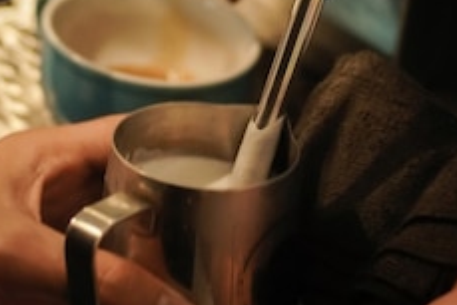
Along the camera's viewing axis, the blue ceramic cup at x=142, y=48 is 42.5 inches out.
